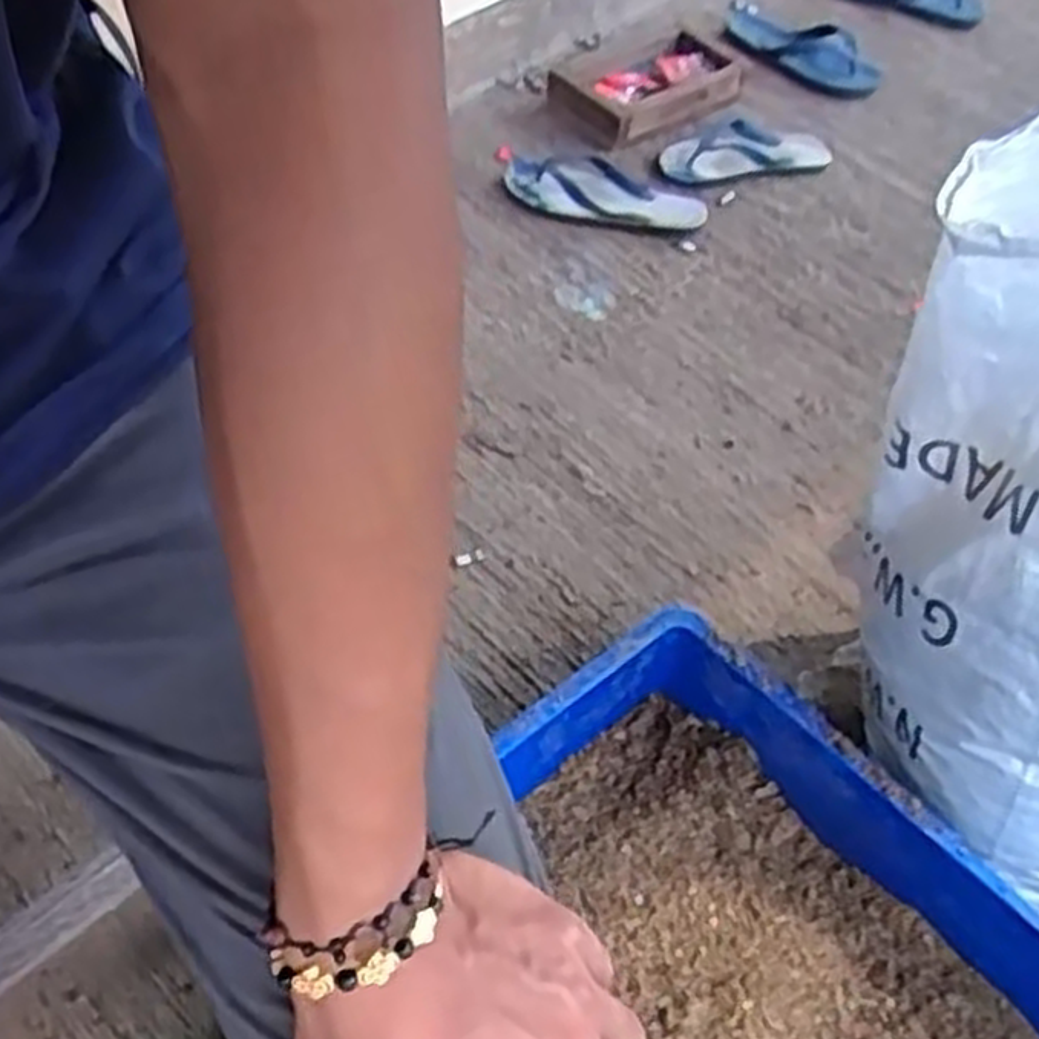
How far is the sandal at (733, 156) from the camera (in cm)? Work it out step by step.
Edge pixels: (656, 169), (827, 146)
True span ≈ 23.8 cm
Apparent span = √((827 - 656)² + (169 - 146)²) = 173 px
Focal length ≈ 1130 px
Depth = focal length × true span / apparent span = 1130 × 23.8 / 173 = 155.5 cm
